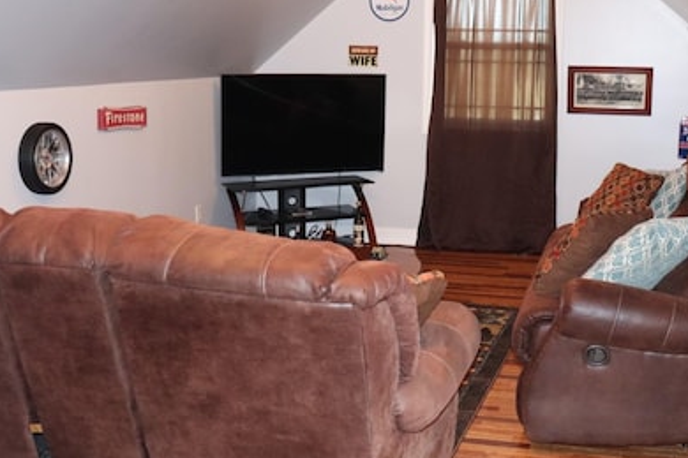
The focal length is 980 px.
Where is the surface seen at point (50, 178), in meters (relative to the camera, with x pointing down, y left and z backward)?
(-0.25, 1.47, -5.02)

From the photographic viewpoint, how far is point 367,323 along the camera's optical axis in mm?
2500

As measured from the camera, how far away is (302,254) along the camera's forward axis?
2.54m

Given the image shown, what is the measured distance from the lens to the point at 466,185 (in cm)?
737

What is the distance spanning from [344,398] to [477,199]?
194 inches

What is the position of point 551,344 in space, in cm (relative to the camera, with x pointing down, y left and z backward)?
(43, -78, -365)

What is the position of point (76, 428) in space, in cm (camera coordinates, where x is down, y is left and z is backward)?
(61, 81, -301)

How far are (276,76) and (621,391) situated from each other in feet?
12.9

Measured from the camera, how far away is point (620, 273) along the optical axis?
3705 mm

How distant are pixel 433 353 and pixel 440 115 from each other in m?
4.46

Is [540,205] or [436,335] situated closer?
[436,335]

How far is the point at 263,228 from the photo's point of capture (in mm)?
6975

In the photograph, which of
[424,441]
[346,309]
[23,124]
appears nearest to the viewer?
[346,309]

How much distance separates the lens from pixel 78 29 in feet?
15.3

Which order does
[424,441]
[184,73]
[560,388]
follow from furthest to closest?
[184,73], [560,388], [424,441]

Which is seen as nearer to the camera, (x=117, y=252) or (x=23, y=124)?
(x=117, y=252)

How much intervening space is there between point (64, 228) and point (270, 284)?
2.22 feet

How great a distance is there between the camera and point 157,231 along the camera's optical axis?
273 centimetres

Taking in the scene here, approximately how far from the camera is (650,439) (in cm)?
370

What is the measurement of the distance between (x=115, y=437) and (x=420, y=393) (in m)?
0.94

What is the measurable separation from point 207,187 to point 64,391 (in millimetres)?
4024

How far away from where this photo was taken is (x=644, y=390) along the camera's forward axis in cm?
363

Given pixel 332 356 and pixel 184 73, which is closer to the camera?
pixel 332 356
